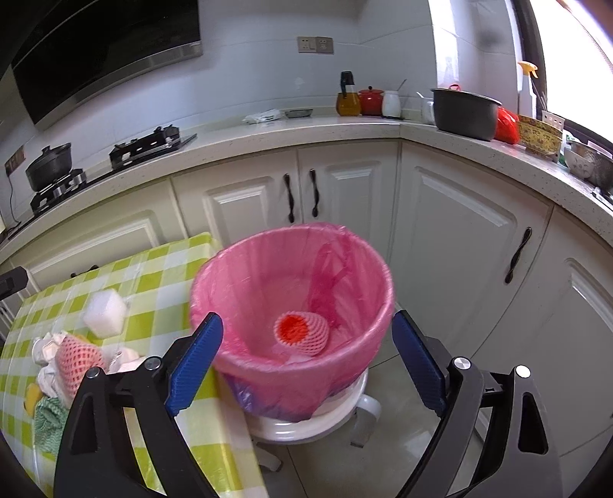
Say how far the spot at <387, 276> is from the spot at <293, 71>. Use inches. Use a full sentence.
The segment joining the spot at <387, 276> and the spot at <293, 71> has a length of 40.6 inches.

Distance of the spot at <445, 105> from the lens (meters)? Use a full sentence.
The estimated depth of the spot at <445, 105> from the camera is 0.386 meters.

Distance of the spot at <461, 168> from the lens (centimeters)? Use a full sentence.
In camera coordinates, the spot at <461, 168> has a depth of 40.5 centimeters.

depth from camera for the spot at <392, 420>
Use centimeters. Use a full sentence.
The distance between the lens and the spot at <392, 420> is 62.4 centimeters.

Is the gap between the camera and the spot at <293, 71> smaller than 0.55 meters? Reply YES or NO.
NO

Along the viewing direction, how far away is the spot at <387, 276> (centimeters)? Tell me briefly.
The spot at <387, 276> sits 25.3 centimeters from the camera.

